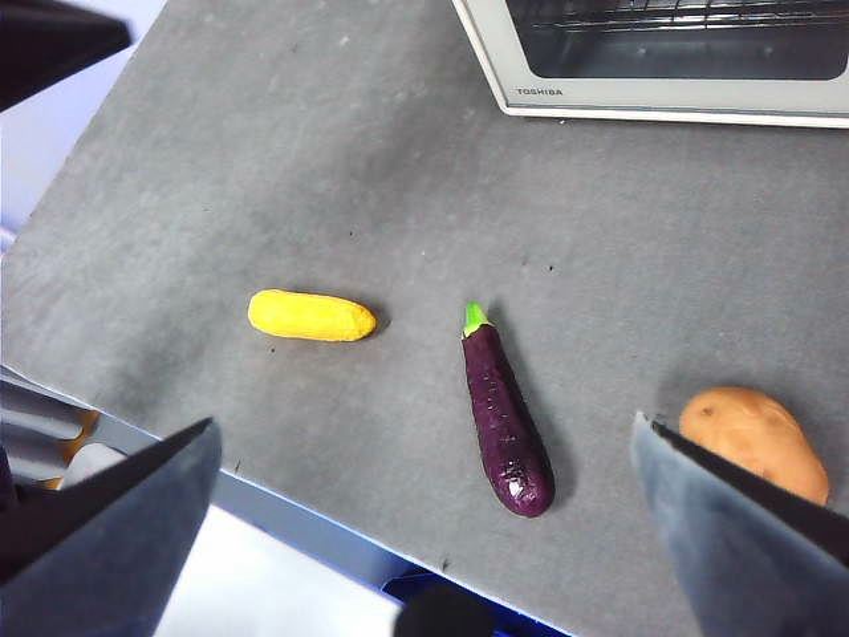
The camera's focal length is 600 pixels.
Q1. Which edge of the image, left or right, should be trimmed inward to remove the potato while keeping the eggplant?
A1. right

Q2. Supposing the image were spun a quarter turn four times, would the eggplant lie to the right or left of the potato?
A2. left

